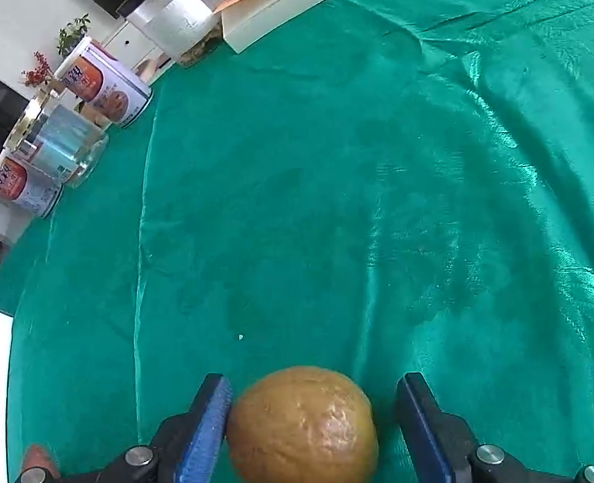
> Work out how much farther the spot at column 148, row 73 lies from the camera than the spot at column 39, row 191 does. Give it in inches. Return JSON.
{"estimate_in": 70.2}
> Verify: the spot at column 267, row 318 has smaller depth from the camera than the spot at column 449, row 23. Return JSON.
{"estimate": true}
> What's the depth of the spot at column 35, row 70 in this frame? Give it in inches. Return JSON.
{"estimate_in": 89.0}
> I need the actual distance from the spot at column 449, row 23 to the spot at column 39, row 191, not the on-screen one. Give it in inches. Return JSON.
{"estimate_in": 21.5}
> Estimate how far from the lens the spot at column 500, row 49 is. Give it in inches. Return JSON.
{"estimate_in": 6.6}
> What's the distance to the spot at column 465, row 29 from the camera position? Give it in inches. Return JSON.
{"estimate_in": 7.5}
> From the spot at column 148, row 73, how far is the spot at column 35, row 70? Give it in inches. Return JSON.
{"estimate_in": 43.6}
